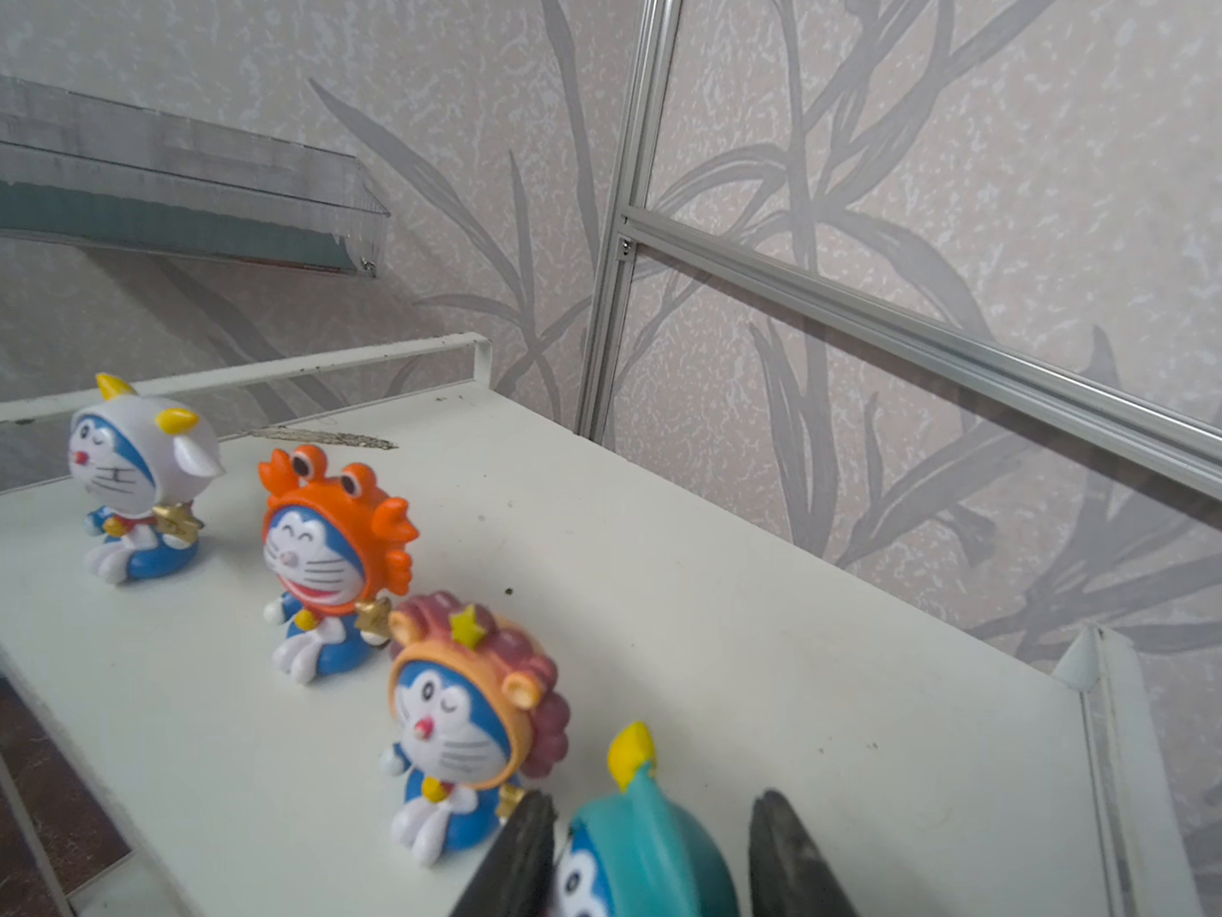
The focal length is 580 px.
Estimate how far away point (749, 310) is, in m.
0.606
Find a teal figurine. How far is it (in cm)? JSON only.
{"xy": [646, 868], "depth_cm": 7.3}
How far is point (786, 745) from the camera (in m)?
0.151
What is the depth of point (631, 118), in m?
0.666
